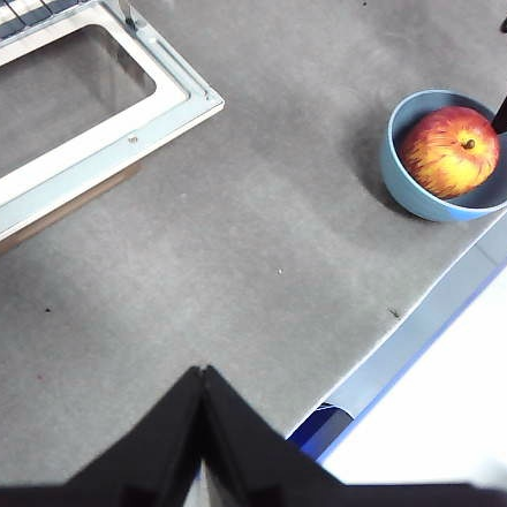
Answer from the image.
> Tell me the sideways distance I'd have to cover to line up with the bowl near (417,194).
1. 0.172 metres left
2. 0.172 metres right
2
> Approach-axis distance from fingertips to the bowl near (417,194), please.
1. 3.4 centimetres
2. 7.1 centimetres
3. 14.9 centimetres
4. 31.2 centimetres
4
